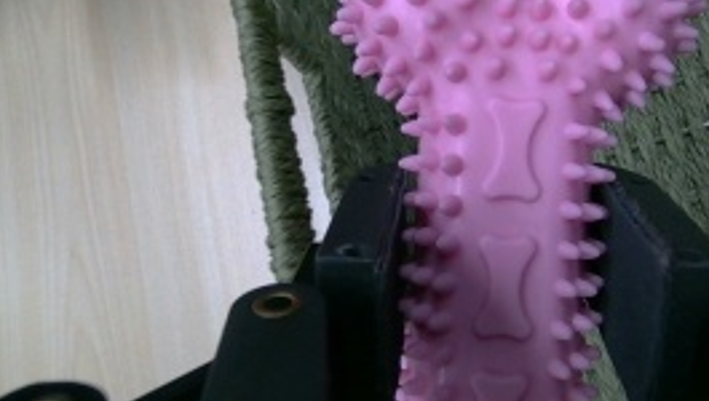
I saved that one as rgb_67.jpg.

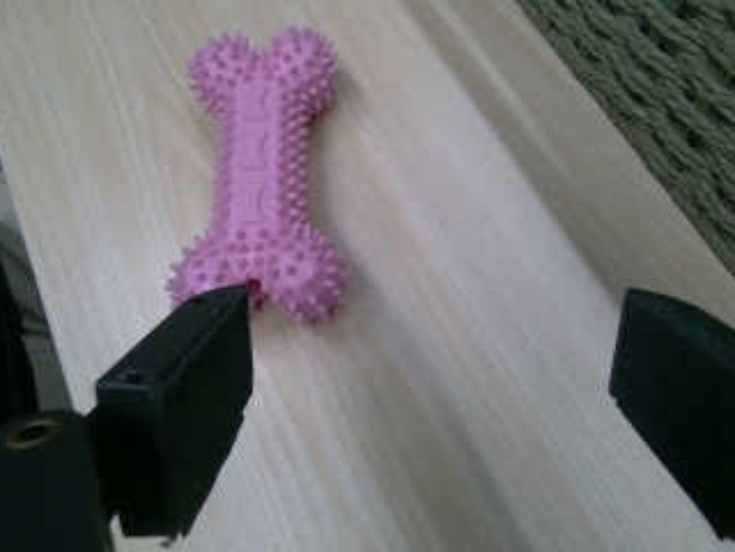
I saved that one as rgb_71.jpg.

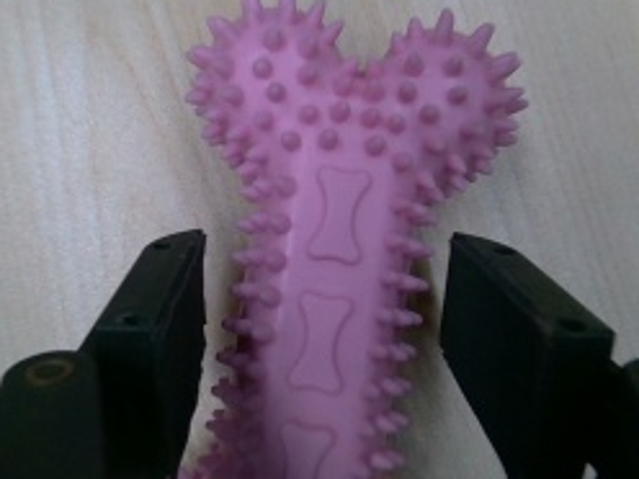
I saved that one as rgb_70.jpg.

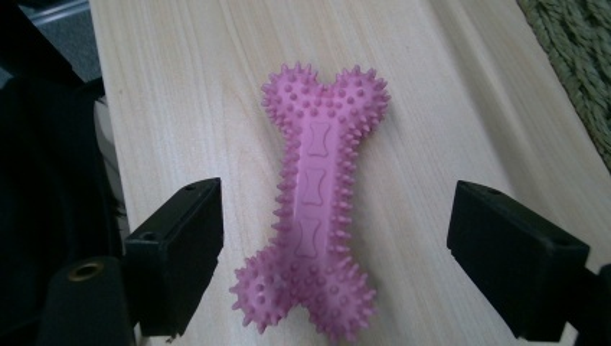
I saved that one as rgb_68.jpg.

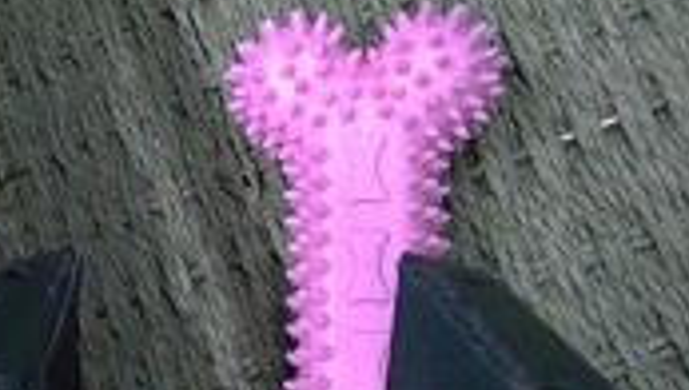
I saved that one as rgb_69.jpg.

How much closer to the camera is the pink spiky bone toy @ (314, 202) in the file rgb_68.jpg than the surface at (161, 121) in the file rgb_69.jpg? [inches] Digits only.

3.5

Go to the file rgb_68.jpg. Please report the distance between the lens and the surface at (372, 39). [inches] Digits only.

6.8

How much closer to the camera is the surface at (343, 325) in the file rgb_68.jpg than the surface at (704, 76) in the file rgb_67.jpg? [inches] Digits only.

3.9

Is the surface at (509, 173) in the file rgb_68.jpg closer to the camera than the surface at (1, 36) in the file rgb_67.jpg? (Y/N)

Y.

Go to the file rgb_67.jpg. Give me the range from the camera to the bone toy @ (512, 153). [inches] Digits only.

2.8

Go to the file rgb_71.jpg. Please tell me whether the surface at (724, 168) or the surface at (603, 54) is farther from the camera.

surface at (603, 54)

